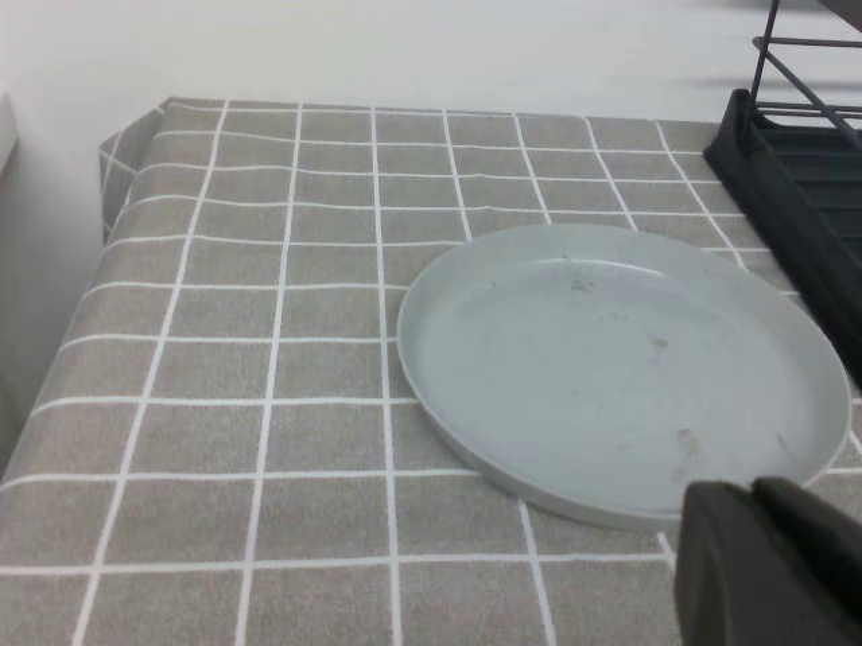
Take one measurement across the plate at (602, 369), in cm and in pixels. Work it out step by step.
True size ~ 19.2 cm
Opposite edges: (397, 336), (849, 421)
Size in pixels = sqrt((849 - 397)**2 + (421 - 336)**2) = 460 px
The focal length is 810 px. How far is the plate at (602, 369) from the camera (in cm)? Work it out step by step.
Distance from the camera = focal length * true size / size in pixels = 810 * 19.2 / 460 = 33.8 cm
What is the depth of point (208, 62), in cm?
54.1
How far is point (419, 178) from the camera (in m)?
0.499
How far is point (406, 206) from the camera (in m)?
0.473
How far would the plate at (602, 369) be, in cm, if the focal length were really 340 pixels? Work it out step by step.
Distance from the camera = focal length * true size / size in pixels = 340 * 19.2 / 460 = 14.2 cm
